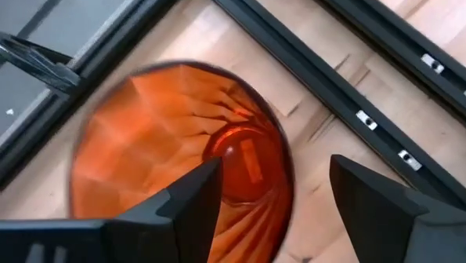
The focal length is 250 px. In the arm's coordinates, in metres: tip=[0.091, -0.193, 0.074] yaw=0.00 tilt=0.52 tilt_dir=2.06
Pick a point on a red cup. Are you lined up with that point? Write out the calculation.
Red cup: at (176, 161)
Going straight down, the gripper lands at: (299, 156)
Offset right in the image ≈ -0.101 m
Offset up in the image ≈ -0.006 m
Image right, in the arm's axes = (cos(yaw), sin(yaw)) = (cos(0.00), sin(0.00)) = (1.000, 0.000)
Image up, in the arm's axes = (-sin(yaw), cos(yaw)) = (0.000, 1.000)
Move = offset right × image right + offset up × image up = -0.101 × (1.000, 0.000) + (-0.006) × (0.000, 1.000) = (-0.101, -0.006) m
Target = tip + move = (0.091, -0.193) + (-0.101, -0.006) = (-0.010, -0.199) m
Distance to move = √((-0.101)² + (-0.006)²) = 0.101 m
Lined up (within 0.02 m)? 0.101 ≥ 0.02, so no
